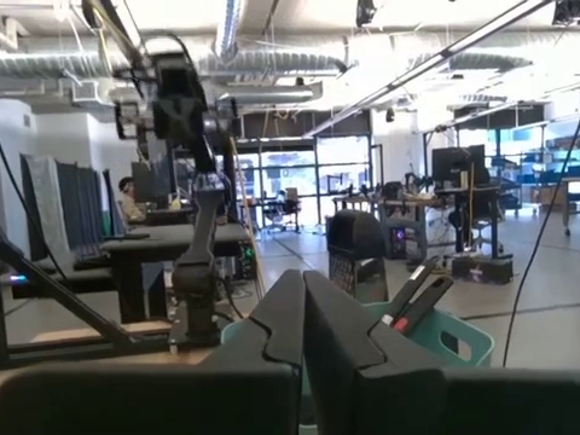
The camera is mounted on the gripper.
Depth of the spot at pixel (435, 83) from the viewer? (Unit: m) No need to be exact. 5.4 meters
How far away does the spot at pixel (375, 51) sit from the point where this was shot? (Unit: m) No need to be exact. 4.3 meters
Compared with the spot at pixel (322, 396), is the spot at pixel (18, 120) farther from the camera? Yes
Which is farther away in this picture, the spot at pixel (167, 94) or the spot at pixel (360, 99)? The spot at pixel (360, 99)
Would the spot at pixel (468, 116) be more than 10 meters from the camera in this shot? No
